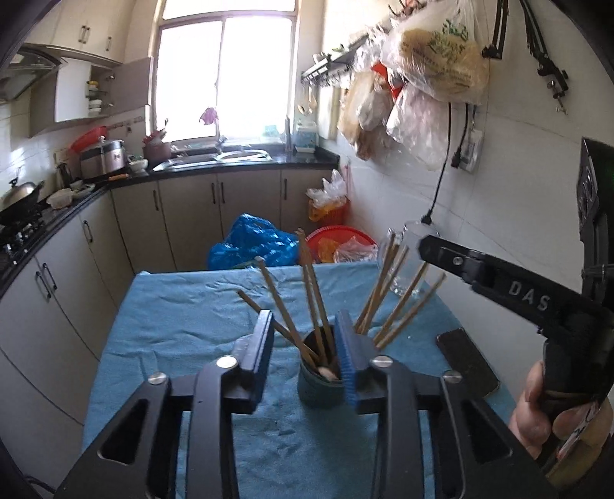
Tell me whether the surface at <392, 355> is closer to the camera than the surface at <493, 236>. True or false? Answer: true
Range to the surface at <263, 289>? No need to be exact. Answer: around 0.49 m
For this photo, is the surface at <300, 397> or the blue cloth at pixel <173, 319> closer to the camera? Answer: the surface at <300, 397>
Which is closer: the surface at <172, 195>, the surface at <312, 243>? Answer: the surface at <312, 243>
